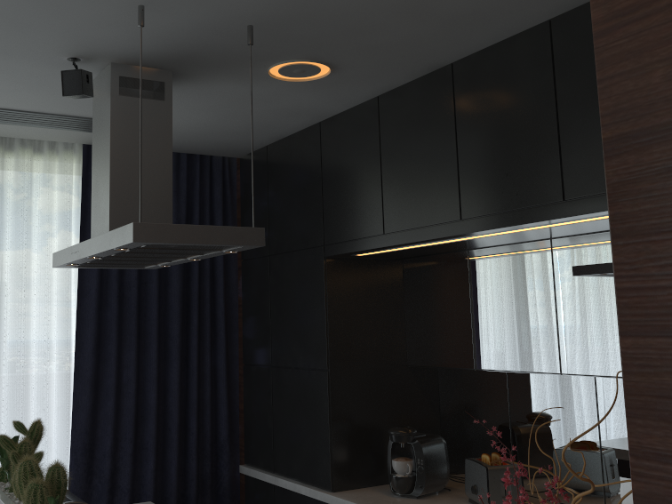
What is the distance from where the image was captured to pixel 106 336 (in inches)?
167

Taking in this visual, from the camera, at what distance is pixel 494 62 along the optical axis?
2882 mm

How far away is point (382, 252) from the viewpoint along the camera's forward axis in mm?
3658

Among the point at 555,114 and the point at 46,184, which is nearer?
the point at 555,114

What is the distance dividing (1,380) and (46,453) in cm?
44

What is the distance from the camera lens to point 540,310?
332 centimetres

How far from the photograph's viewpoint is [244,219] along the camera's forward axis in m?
4.61

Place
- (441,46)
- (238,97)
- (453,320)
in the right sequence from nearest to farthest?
1. (441,46)
2. (238,97)
3. (453,320)

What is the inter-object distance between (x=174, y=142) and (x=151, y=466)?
5.77 ft

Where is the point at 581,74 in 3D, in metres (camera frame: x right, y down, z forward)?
(0.79, -0.57, 2.55)

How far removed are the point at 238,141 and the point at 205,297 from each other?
936 millimetres

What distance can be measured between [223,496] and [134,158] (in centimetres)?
236

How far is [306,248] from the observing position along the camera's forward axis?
401 cm

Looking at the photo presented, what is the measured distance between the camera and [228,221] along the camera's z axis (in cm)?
469

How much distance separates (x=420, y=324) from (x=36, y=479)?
206cm

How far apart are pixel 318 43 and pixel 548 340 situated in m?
1.52

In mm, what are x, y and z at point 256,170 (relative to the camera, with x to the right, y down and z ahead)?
(-459, -473, 4495)

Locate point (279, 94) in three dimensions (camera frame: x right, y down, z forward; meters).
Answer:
(-0.25, -0.70, 3.43)

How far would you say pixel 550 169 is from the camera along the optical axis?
2.66 metres

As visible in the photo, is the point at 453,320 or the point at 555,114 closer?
the point at 555,114

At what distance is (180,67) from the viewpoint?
3.01 m

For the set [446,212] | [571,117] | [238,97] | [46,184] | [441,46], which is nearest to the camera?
[571,117]
